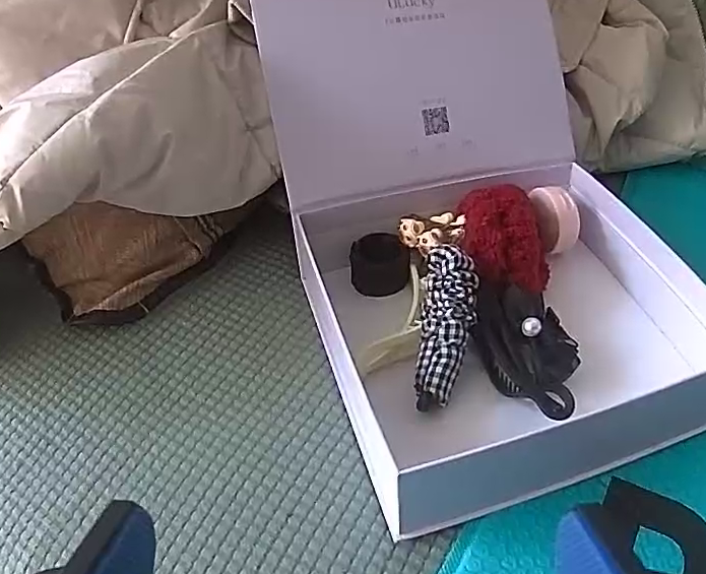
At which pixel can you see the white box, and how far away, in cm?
(660, 308), 39.4 cm

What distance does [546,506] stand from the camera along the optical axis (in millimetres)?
309

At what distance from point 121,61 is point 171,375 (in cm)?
20.9

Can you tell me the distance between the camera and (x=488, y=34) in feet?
1.437

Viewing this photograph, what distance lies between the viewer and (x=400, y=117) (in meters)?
0.435

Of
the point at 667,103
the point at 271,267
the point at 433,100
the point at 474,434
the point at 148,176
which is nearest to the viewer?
the point at 474,434

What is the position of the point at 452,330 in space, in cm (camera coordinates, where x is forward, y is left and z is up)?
(36.2, -5.8, -2.5)

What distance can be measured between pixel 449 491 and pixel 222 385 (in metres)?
0.174

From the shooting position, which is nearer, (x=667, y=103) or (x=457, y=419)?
(x=457, y=419)

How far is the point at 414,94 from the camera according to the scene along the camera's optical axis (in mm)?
435

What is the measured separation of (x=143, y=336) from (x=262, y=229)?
14.2cm

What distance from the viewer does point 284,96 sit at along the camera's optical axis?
41.7cm

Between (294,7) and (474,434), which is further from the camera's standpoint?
(294,7)

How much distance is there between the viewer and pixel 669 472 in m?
0.319

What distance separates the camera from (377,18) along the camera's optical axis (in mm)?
421

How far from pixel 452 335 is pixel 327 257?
0.134 m

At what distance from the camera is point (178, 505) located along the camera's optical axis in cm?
32.6

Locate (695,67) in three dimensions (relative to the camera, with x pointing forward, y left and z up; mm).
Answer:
(565, -360, 239)
